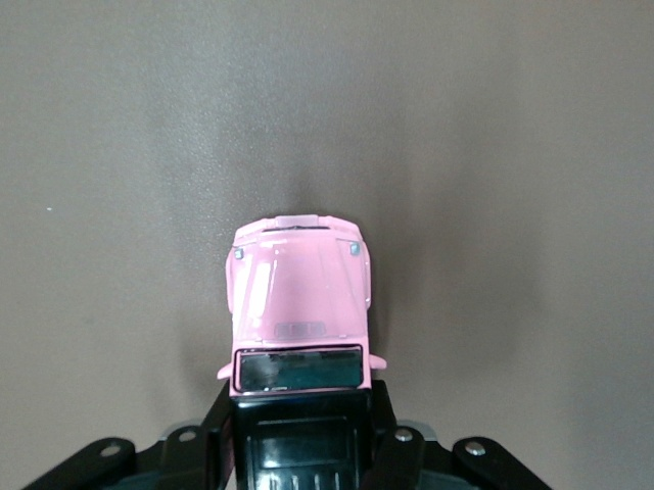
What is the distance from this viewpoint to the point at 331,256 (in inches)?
5.31

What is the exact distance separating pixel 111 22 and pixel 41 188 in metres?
0.068

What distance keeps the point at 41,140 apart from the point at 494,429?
222mm

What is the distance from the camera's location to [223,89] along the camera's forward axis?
149mm

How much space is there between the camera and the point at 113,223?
0.510ft

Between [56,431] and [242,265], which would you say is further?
[56,431]

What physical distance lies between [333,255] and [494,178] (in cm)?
7.5

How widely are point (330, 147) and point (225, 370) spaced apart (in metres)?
0.095

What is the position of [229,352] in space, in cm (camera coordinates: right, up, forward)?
(-4.2, -4.3, 16.6)

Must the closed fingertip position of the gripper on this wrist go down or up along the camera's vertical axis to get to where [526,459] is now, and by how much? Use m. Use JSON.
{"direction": "down", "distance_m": 0.034}

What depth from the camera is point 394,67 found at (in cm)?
15.0

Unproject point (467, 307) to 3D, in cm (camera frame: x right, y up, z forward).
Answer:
(5.8, -2.5, 16.7)

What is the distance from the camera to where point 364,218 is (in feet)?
0.521

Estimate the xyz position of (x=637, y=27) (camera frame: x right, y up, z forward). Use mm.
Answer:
(117, 85, 151)

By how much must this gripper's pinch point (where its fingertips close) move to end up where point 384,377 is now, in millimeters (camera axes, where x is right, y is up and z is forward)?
(34, 7, 6)

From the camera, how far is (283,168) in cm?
15.5

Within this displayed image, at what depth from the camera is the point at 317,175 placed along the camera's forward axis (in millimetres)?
155

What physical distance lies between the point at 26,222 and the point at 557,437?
0.798 feet

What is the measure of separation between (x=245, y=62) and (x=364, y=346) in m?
0.112

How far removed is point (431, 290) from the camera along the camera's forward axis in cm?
16.5

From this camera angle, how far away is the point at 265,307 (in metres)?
0.132

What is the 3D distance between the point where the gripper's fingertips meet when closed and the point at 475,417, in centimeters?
7.7

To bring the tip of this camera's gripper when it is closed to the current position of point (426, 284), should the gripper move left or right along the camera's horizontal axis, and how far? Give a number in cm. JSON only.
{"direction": "right", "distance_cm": 5.0}
